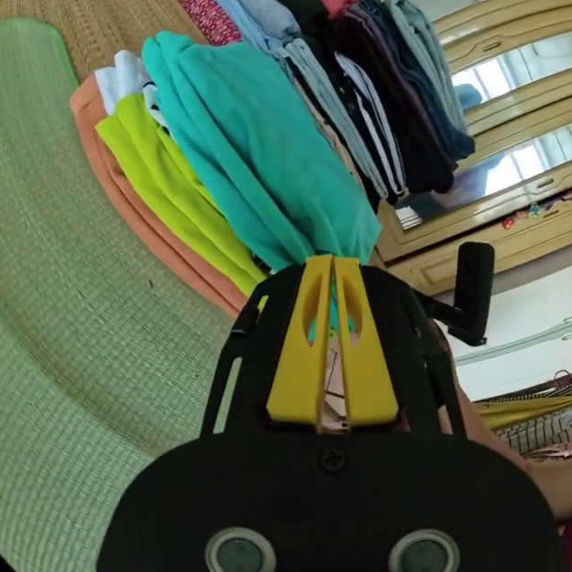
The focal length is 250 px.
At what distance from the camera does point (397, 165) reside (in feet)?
2.16

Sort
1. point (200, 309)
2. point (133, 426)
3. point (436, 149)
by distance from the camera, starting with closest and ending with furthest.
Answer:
point (133, 426)
point (200, 309)
point (436, 149)

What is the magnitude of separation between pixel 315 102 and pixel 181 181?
51.6cm

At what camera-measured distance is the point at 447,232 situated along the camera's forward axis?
1387 mm

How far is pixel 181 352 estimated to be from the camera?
0.39m

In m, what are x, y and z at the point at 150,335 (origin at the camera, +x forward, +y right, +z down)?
(0.356, -0.203, 0.075)

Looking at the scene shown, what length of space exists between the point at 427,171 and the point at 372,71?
35.4cm

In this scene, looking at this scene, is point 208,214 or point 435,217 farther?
point 435,217

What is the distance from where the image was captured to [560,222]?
3.133 ft

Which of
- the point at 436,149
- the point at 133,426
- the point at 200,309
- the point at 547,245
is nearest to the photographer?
the point at 133,426

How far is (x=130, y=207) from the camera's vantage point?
331mm

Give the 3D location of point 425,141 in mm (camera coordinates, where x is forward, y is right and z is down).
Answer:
(608, 405, -434)

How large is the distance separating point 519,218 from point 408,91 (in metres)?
1.22

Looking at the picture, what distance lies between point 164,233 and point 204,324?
0.540 feet

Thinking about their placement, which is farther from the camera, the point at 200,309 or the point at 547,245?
the point at 547,245

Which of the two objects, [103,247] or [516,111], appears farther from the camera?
[516,111]

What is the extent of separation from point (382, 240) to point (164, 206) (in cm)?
154.4

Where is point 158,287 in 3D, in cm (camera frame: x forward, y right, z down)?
(38.6, -20.5, 0.5)

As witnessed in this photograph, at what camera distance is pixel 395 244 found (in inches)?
62.80

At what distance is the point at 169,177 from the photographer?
30.2 centimetres

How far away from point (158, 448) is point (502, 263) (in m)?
2.04

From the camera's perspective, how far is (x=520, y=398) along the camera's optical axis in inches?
27.55

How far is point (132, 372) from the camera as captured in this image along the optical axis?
0.32 metres
